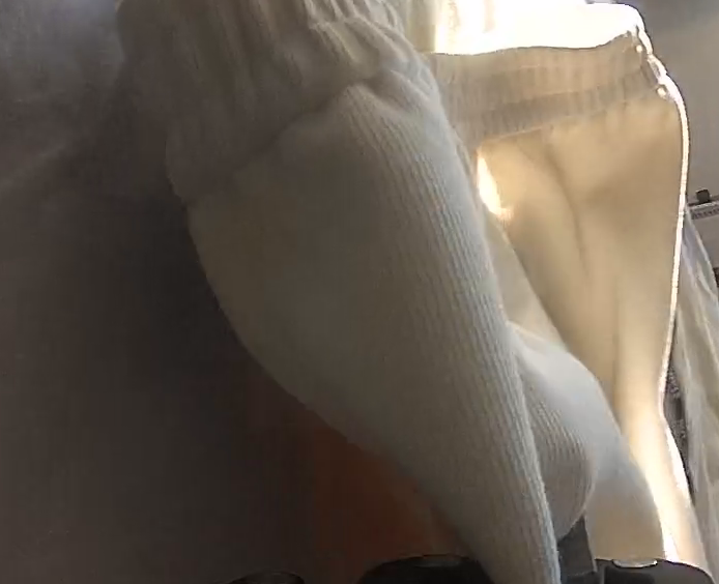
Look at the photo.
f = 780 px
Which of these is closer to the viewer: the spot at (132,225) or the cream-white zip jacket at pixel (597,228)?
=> spot at (132,225)
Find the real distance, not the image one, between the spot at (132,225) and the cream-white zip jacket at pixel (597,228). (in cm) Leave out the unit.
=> 25.8
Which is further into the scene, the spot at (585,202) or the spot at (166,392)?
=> spot at (585,202)
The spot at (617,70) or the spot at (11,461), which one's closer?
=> spot at (11,461)
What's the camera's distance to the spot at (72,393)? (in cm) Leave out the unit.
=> 14.3
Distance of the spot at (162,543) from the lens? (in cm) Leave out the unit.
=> 14.9
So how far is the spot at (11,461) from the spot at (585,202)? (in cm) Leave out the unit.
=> 29.5
